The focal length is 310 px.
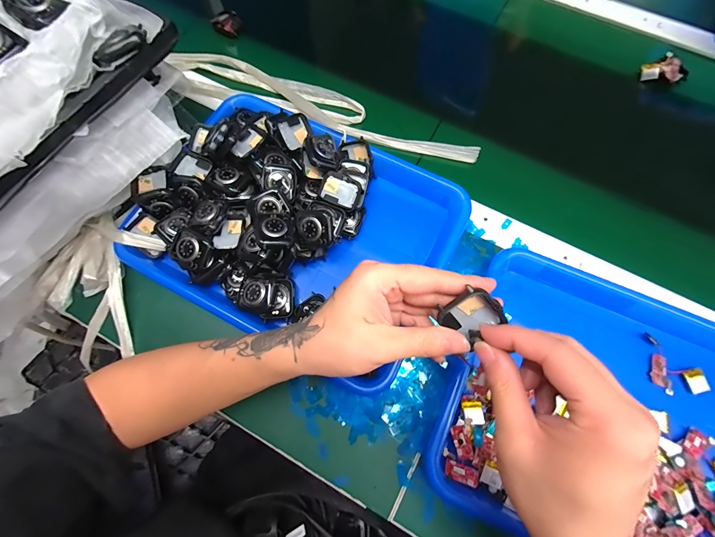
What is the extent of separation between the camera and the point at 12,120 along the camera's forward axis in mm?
244

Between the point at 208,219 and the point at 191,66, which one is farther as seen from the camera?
the point at 191,66

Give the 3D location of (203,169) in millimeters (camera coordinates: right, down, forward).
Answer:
(-185, -119, 368)

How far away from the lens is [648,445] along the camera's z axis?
134 millimetres

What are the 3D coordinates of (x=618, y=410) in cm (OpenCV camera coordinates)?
(12.0, 6.5, 14.1)

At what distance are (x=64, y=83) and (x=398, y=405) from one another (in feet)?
1.33

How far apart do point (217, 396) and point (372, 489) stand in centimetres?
16.9

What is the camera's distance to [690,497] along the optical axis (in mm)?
266

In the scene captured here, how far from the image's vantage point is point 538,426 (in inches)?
6.58

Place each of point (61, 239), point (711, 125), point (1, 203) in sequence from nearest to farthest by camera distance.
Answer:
point (1, 203) → point (61, 239) → point (711, 125)

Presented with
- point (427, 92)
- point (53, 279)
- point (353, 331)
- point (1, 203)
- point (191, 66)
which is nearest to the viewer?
point (353, 331)

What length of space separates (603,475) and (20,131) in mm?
440

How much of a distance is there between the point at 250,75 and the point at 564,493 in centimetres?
53.6

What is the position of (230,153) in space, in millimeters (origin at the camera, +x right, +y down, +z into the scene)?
(-144, -130, 348)

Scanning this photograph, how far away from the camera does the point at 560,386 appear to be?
157 mm

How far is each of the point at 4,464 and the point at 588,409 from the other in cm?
35.3

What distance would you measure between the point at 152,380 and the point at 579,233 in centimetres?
72.2

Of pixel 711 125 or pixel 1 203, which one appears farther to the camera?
pixel 711 125

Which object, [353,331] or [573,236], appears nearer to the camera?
[353,331]

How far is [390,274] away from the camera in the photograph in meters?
0.20

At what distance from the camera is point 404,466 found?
0.29 metres

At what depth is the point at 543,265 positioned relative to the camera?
325 millimetres

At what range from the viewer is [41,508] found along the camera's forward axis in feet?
0.68
